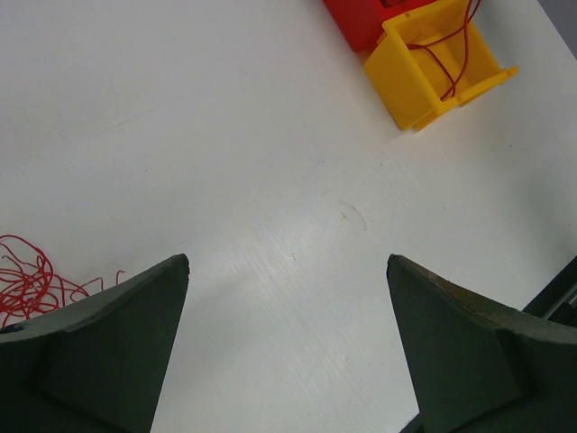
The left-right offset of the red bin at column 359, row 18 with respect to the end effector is 8.2 cm to the right.
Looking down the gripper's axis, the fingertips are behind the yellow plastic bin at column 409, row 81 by 29.8 cm.
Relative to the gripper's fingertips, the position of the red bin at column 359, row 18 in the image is higher.
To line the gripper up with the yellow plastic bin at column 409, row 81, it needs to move 13.7 cm to the right.
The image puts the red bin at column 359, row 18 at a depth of 41.5 cm.
